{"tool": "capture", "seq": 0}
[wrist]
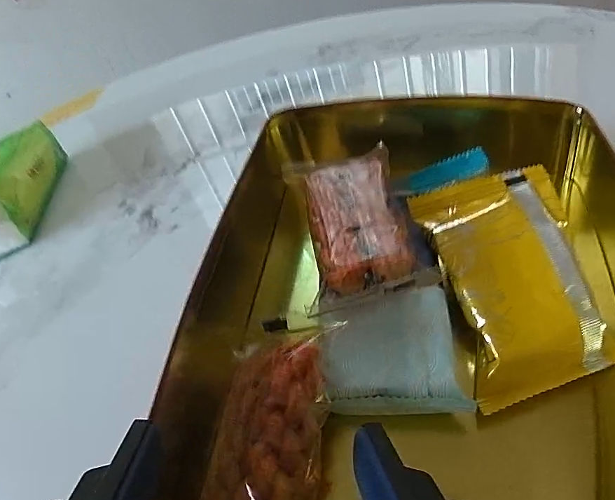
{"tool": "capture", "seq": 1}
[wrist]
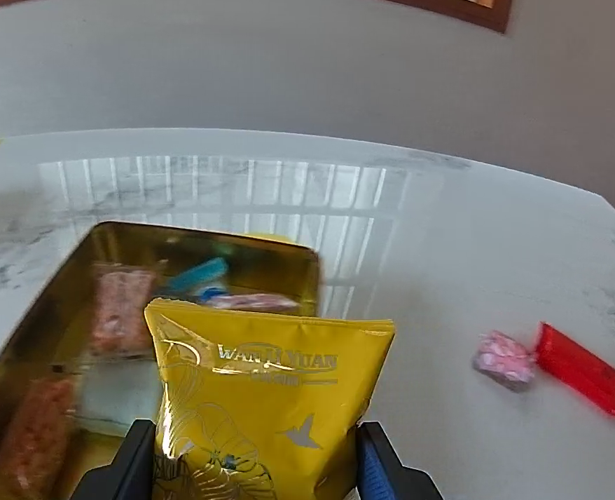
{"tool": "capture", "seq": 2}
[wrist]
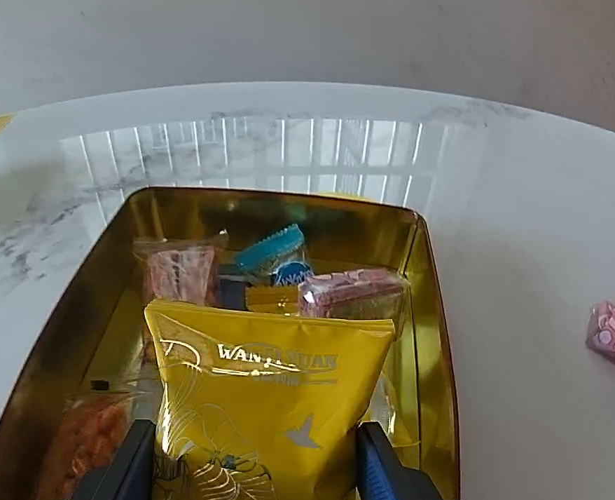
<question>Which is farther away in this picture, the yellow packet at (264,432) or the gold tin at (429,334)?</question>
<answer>The gold tin.</answer>
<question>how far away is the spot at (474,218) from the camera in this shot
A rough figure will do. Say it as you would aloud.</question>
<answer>Thirty-four centimetres.</answer>
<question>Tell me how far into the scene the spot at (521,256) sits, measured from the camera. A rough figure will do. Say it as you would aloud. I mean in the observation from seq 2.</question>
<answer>Thirty-one centimetres.</answer>
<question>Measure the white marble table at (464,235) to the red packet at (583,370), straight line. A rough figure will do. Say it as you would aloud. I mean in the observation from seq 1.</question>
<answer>Twenty-one centimetres.</answer>
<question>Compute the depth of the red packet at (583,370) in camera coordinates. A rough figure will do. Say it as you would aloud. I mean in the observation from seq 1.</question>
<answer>Thirty-one centimetres.</answer>
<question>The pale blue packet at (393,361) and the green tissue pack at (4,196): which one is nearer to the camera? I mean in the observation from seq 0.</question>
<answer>The pale blue packet.</answer>
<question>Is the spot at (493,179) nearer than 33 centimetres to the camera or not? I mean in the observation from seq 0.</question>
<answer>Yes.</answer>
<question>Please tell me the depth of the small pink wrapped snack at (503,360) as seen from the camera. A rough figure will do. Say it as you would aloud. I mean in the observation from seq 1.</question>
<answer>Twenty-nine centimetres.</answer>
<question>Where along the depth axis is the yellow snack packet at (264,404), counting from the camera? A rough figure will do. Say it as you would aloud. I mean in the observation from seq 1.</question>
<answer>Ten centimetres.</answer>
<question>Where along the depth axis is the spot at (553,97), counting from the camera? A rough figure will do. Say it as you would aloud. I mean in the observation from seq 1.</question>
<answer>One hundred twenty-five centimetres.</answer>
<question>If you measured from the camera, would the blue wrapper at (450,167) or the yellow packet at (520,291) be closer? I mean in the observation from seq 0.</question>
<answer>The yellow packet.</answer>
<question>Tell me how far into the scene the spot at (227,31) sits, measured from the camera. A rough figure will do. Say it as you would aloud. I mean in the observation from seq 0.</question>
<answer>Ninety-eight centimetres.</answer>
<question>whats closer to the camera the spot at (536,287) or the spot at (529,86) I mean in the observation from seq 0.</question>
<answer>The spot at (536,287).</answer>
